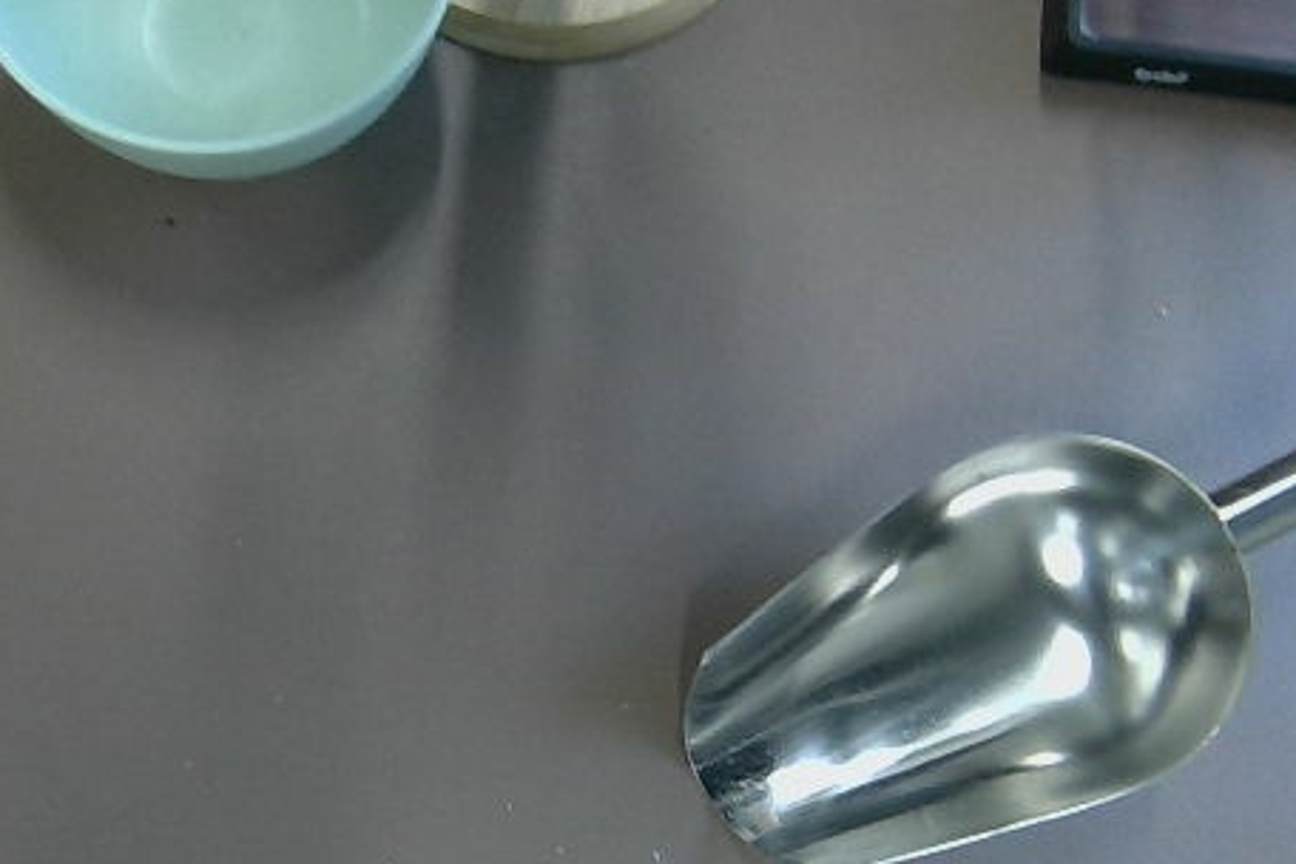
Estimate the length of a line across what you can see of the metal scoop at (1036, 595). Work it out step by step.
Real size ~ 9.6 cm
Endpoints: (989, 453), (1104, 799)
Size in pixels = sqrt((1104 - 989)**2 + (799 - 453)**2) = 365 px
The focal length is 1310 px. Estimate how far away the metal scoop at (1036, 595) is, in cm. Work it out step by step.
Depth = focal length * real size / size in pixels = 1310 * 9.6 / 365 = 34.5 cm
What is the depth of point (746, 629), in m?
0.358
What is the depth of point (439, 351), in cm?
38.9
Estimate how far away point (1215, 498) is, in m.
0.347
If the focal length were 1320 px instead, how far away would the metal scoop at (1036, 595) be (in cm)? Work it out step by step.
Depth = focal length * real size / size in pixels = 1320 * 9.6 / 365 = 34.7 cm
